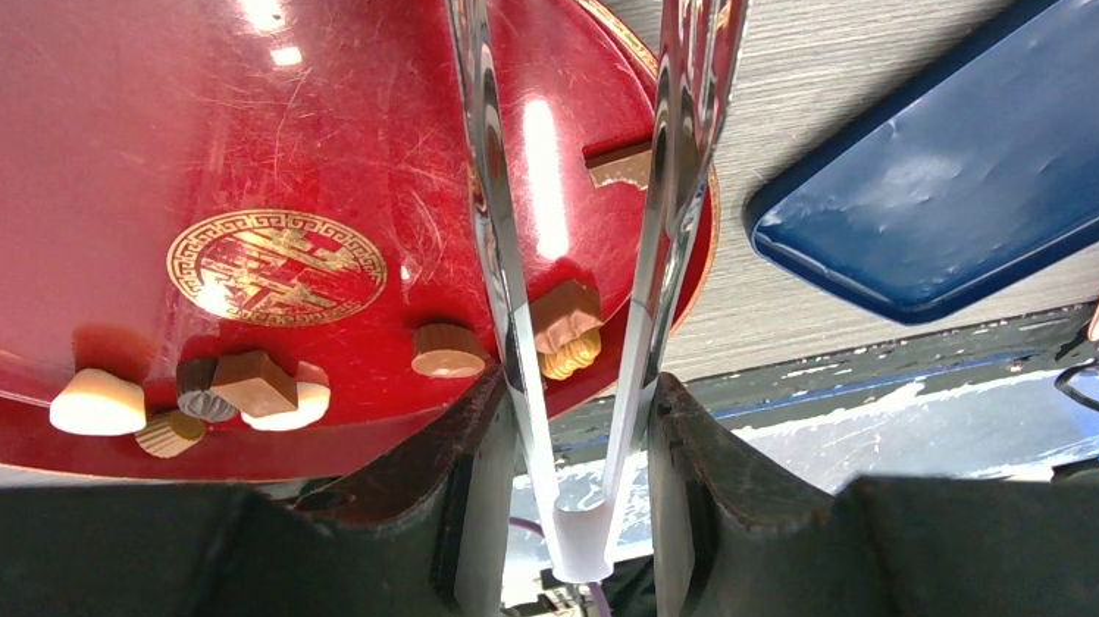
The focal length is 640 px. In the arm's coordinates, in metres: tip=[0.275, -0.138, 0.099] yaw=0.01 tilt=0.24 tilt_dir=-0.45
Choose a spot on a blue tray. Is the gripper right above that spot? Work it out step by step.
Blue tray: at (1039, 140)
Spot straight below the gripper: (522, 139)
Offset right in the image ≈ 0.200 m
Offset up in the image ≈ -0.035 m
Image right, in the arm's axes = (cos(yaw), sin(yaw)) = (cos(0.01), sin(0.01)) = (1.000, 0.010)
Image up, in the arm's axes = (-sin(yaw), cos(yaw)) = (-0.010, 1.000)
Move = offset right × image right + offset up × image up = 0.200 × (1.000, 0.010) + (-0.035) × (-0.010, 1.000) = (0.200, -0.033) m
New position = tip + move = (0.275, -0.138) + (0.200, -0.033) = (0.475, -0.171) m
Distance to move = √(0.200² + (-0.033)²) = 0.203 m
Lined up (within 0.02 m)? 0.203 ≥ 0.02, so no
